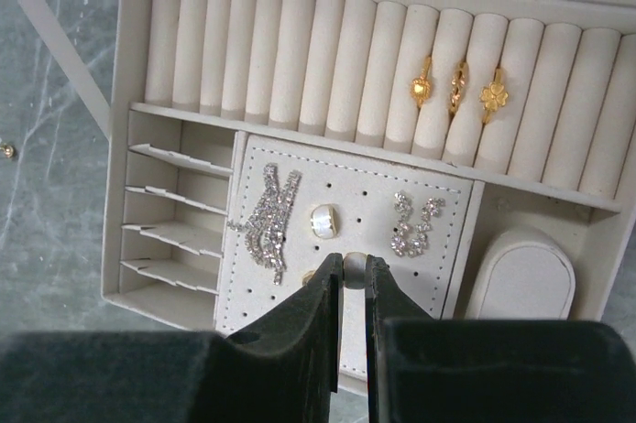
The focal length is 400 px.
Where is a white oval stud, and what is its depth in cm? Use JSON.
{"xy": [323, 221], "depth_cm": 17.1}
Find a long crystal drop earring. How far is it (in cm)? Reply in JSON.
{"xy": [269, 222], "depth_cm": 17.9}
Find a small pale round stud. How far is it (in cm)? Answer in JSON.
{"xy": [353, 264], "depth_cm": 14.5}
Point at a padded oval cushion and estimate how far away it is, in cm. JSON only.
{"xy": [523, 276], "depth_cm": 14.7}
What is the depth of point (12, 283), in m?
0.347
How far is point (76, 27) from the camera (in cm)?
28.9
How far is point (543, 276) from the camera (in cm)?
14.5
